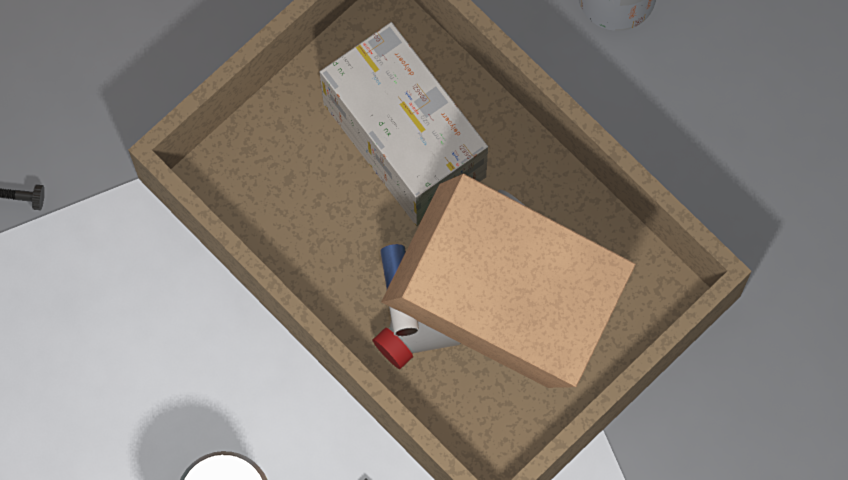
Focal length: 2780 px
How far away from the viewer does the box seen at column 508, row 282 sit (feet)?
The box seen at column 508, row 282 has a depth from the camera of 6 ft.
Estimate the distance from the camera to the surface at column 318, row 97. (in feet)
Looking through the camera, the surface at column 318, row 97 is about 7 ft away.
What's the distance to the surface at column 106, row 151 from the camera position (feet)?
The camera is separated from the surface at column 106, row 151 by 7 ft.
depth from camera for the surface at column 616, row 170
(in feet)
Judging by eye, the surface at column 616, row 170 is 7 ft from the camera.
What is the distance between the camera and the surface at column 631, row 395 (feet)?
The surface at column 631, row 395 sits 7 ft from the camera.
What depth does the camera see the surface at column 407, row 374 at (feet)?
The range from the camera to the surface at column 407, row 374 is 7 ft.
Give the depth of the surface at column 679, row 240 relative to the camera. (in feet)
The z-distance from the camera to the surface at column 679, row 240 is 7 ft.
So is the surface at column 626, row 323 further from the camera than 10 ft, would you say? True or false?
False.
